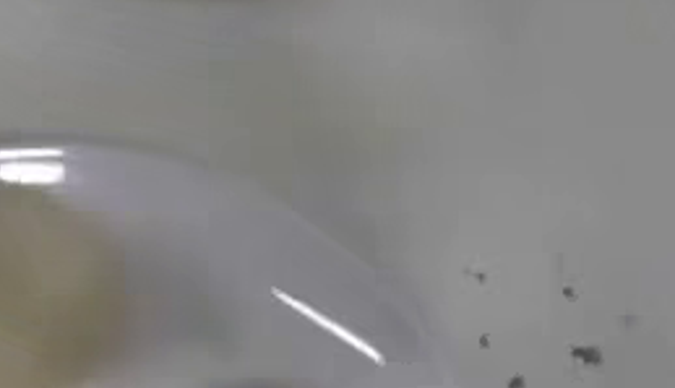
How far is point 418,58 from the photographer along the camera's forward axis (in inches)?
17.02

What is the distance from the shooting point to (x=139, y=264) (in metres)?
0.316

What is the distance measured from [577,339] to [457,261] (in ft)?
0.207

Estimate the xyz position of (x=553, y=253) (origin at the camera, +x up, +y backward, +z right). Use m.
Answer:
(-0.028, -0.406, 0.097)

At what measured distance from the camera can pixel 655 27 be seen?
1.646 ft

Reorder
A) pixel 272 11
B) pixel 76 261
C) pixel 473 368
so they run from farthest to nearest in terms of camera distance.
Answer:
pixel 272 11
pixel 473 368
pixel 76 261

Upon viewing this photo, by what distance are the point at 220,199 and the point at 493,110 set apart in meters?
0.165

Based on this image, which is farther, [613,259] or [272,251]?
[613,259]

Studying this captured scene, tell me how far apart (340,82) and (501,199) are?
0.303 ft

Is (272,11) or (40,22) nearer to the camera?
(40,22)

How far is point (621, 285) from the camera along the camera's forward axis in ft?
1.349

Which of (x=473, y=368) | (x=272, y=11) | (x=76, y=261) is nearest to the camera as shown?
(x=76, y=261)

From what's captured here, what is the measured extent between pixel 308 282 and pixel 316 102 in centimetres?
10.0

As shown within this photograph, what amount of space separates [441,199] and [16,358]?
0.201 m

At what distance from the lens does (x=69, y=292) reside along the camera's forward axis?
304 millimetres

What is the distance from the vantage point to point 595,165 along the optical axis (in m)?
0.440

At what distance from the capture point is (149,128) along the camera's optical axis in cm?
36.1

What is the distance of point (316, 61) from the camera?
16.12 inches

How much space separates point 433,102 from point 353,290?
0.125 m

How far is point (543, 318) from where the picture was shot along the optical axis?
388 millimetres

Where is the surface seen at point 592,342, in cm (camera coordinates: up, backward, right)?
(-6.6, -39.1, 11.1)

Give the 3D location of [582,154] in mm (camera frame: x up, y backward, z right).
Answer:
(18, -440, 117)

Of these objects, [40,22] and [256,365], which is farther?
[40,22]
